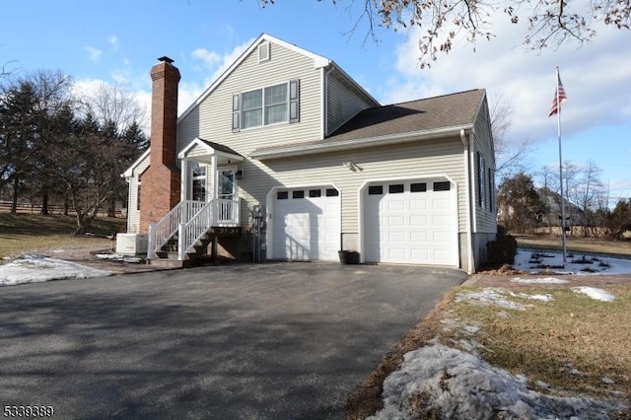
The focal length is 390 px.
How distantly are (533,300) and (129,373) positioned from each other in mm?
6076

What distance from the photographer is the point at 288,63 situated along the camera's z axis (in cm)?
1392

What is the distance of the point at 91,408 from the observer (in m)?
2.89

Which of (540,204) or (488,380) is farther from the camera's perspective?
(540,204)

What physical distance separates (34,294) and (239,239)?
23.5 feet

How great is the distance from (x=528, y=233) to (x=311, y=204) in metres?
29.1

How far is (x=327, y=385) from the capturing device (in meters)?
3.29

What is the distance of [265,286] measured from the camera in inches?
316

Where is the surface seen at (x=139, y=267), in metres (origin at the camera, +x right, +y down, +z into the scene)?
(-5.04, 1.65, 11.08)

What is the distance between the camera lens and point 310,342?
4.41 meters

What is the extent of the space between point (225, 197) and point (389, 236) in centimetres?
642

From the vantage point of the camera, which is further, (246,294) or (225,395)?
(246,294)

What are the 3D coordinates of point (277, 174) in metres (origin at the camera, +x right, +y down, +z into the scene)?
(-1.31, -1.25, 13.40)

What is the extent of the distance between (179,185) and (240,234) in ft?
10.9

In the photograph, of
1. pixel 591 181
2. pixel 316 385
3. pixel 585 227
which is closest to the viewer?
pixel 316 385

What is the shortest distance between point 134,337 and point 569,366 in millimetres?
4646

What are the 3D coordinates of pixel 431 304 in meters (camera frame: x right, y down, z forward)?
(1.89, 1.53, 6.30)

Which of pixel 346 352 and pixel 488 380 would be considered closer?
pixel 488 380

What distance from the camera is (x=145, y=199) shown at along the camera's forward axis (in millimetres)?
15328

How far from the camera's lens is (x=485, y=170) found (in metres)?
13.5

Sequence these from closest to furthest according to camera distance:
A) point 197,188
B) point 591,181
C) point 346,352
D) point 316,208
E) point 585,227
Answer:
point 346,352 < point 316,208 < point 197,188 < point 585,227 < point 591,181

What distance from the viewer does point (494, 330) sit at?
4.70 meters

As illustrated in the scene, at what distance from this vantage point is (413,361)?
11.8 feet
